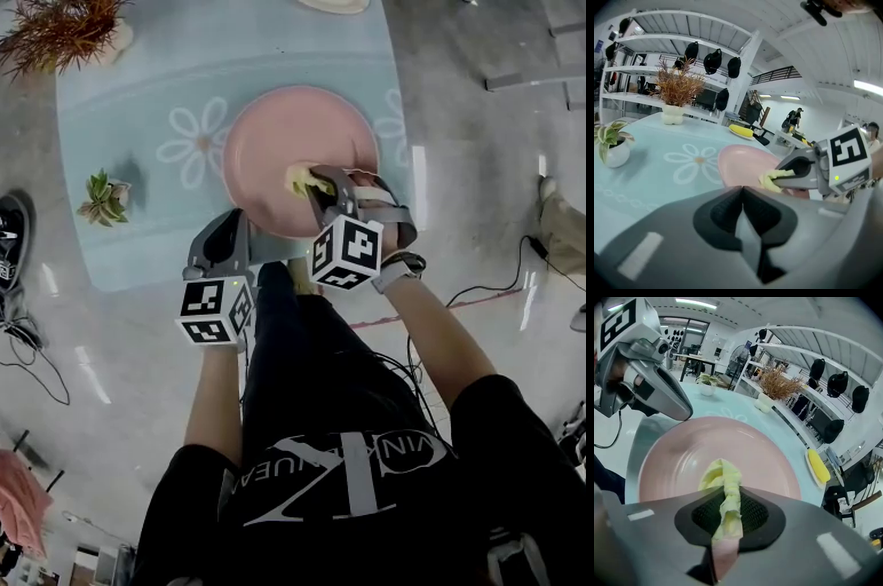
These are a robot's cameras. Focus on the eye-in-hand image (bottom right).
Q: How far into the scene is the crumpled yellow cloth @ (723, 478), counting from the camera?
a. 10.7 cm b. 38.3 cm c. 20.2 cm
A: a
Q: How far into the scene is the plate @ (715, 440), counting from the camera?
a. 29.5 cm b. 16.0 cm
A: b
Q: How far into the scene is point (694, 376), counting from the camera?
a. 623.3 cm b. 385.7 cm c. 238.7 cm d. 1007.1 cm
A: c
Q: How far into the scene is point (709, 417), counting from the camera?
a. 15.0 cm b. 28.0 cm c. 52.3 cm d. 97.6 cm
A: a
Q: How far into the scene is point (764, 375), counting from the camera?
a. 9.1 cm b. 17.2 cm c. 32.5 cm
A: c
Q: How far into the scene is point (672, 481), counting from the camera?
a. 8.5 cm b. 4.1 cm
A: a
